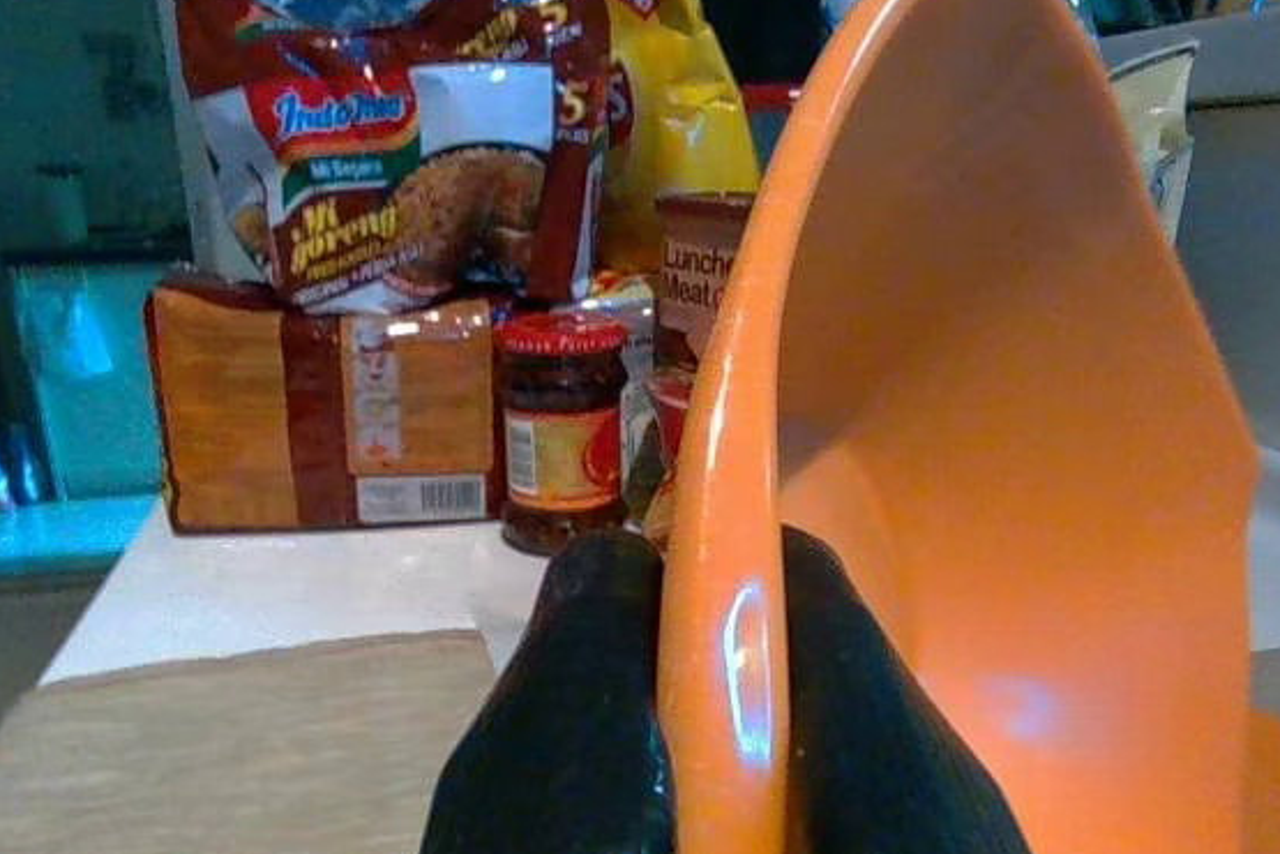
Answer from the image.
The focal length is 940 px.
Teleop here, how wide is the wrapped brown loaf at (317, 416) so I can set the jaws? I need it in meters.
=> Looks like 0.105 meters.
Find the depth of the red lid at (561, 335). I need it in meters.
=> 0.420 meters.
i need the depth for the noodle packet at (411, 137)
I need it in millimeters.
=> Maybe 416 millimeters.
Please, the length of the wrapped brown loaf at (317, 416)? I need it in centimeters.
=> Maybe 15.8 centimeters.
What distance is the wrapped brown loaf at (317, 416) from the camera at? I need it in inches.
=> That's 17.6 inches.
